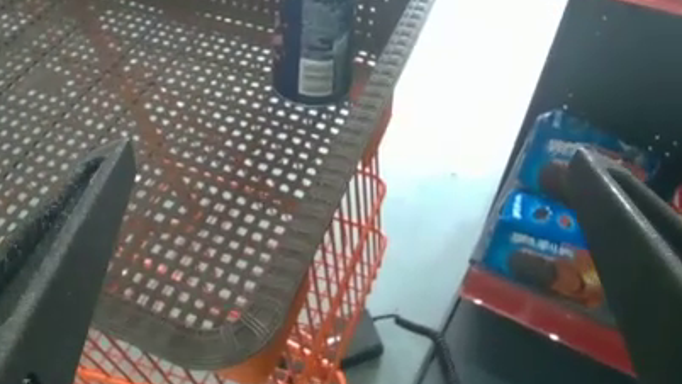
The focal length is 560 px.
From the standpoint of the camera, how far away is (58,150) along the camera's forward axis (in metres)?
0.40

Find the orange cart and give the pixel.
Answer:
(270, 376)

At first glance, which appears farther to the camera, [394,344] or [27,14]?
[394,344]

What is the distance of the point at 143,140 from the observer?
41.0 centimetres

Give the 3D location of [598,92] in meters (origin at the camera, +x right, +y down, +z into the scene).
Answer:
(0.322, -0.125, 0.716)

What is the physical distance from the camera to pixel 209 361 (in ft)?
0.77

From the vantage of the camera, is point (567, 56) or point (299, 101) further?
point (567, 56)

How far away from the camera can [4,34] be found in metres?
0.48

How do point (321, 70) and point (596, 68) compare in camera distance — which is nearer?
point (321, 70)

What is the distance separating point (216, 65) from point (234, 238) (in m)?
0.18

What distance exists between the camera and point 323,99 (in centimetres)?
42.4

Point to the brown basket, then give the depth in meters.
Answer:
[17, 104], 0.427 meters

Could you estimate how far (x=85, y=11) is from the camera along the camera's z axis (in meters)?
0.51

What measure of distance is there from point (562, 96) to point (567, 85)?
0.02 meters

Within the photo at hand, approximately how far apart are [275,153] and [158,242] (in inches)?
4.21

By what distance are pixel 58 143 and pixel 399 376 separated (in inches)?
32.51

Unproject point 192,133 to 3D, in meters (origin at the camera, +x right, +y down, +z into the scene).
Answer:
(-0.114, -0.045, 0.418)

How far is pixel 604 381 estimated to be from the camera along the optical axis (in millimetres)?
998

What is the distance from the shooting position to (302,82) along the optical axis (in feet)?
1.34
